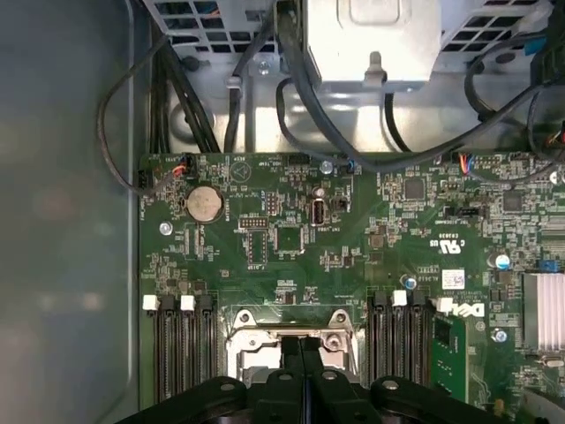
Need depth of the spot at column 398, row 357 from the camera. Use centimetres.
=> 20.1
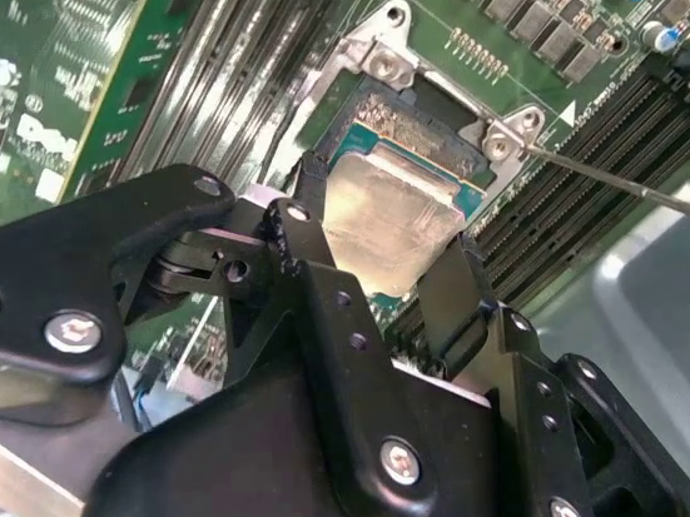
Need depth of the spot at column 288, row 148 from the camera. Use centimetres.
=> 16.8
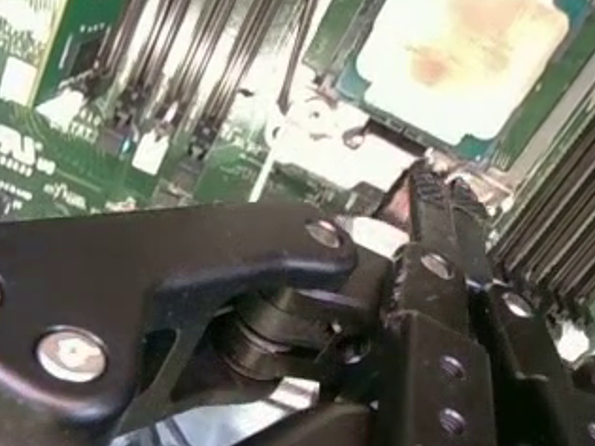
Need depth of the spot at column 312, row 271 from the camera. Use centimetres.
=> 10.7
